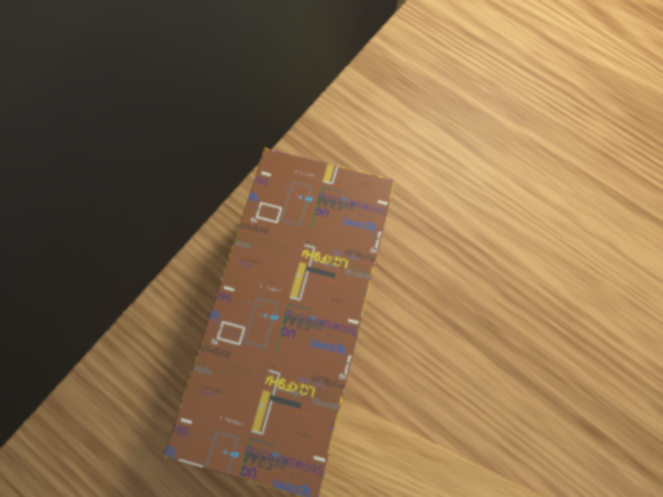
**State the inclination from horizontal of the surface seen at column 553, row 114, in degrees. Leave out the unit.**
0

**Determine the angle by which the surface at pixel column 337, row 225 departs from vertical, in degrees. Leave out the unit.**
90

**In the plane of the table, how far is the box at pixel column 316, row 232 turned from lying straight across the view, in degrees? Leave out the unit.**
75

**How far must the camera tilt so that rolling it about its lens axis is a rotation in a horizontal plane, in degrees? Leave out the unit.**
14

